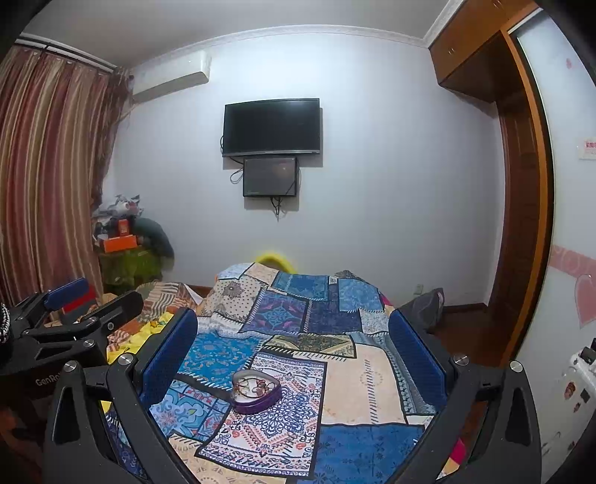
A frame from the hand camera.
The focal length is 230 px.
Camera distance of the blue patchwork cover near (335, 372) in m?
=> Its depth is about 0.5 m.
How much distance separates the camera from the box near (256, 393) in m?
=> Looks like 0.4 m.
I'm checking: pixel (274, 162) further than 3.4 m from the camera?
=> no
The blue patchwork cover near (335, 372) and the box near (256, 393): distance in m?
=> My estimate is 0.2 m.
